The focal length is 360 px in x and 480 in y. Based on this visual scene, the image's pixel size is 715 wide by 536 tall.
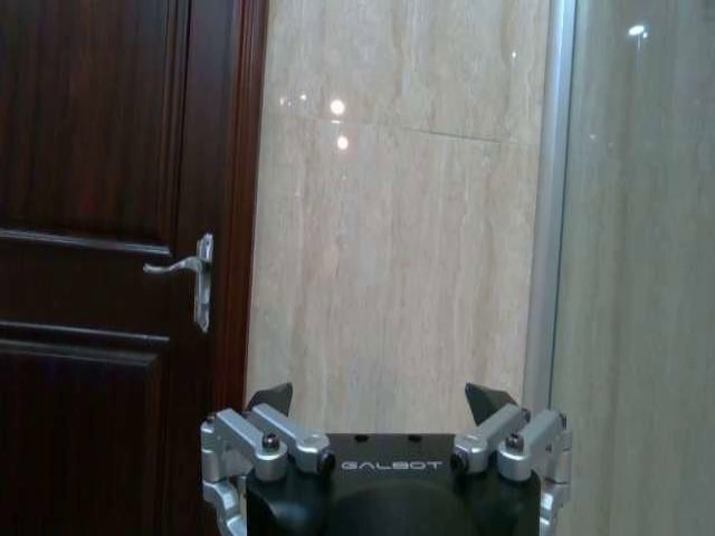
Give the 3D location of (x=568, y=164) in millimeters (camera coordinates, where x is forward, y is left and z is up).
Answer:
(651, -374, 147)

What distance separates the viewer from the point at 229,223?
645mm

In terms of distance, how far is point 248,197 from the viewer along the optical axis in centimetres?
64.4

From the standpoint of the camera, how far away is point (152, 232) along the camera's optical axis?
0.757 metres

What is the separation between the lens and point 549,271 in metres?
0.660

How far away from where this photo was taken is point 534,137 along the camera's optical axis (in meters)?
0.688

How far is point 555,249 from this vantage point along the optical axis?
2.151ft

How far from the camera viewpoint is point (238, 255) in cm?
64.4

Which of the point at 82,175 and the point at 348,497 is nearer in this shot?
the point at 348,497

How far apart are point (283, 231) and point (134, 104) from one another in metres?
0.402

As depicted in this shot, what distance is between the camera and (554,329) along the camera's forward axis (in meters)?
0.655

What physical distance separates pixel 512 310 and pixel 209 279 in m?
0.608

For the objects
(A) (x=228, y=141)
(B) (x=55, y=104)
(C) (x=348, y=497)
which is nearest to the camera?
(C) (x=348, y=497)

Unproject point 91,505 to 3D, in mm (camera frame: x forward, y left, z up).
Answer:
(759, 574, -371)

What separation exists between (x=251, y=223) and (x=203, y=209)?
181 mm

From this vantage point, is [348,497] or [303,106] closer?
[348,497]

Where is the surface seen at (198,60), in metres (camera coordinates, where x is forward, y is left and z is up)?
(0.757, 0.344, 0.335)

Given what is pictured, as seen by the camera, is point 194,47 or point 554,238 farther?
point 194,47

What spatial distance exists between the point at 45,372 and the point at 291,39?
722 mm

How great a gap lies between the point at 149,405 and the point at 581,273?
0.874m

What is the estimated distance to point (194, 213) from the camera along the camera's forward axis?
0.758m

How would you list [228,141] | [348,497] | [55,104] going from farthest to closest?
[55,104]
[228,141]
[348,497]

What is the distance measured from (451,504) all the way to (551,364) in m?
0.626
